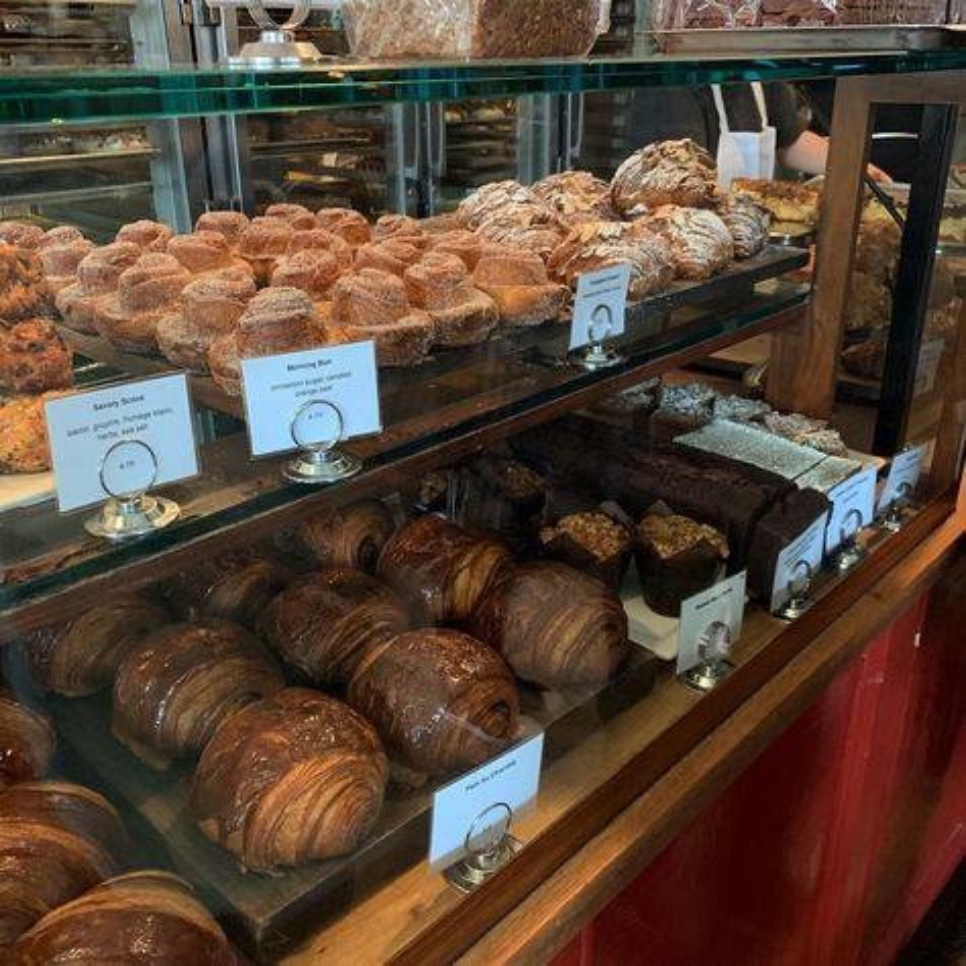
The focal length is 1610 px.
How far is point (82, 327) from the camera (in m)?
1.161
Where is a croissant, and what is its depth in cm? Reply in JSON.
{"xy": [290, 781], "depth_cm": 97.8}
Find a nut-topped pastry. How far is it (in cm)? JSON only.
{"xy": [614, 253], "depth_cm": 134.1}
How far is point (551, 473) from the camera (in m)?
1.437
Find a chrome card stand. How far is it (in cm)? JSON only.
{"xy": [131, 494], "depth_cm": 91.8}
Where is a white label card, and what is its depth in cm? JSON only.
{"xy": [121, 441], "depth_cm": 90.4}
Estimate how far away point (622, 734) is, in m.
1.215
